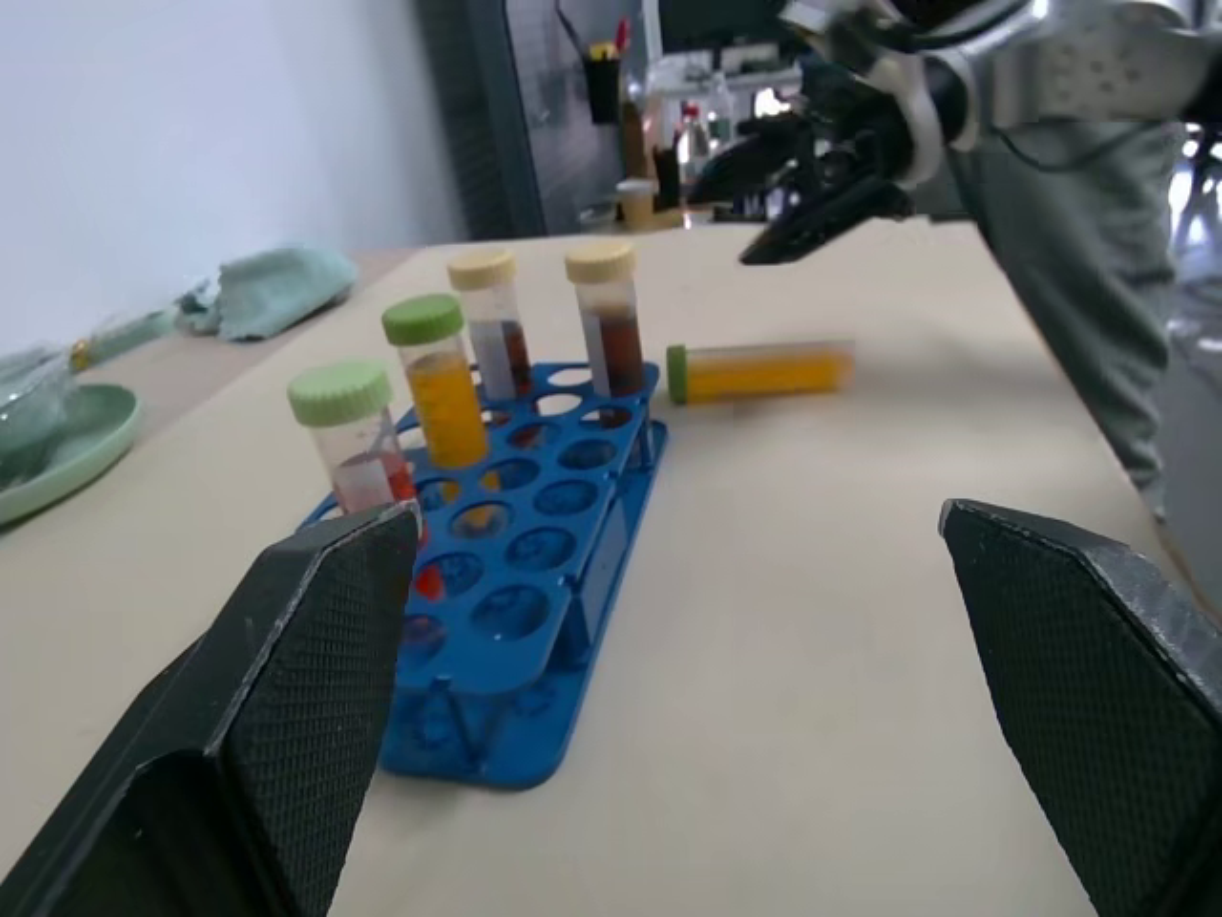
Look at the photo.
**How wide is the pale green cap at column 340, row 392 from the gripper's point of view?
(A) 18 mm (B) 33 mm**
(B) 33 mm

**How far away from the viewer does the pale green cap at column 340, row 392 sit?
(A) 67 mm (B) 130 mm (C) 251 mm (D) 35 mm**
(C) 251 mm

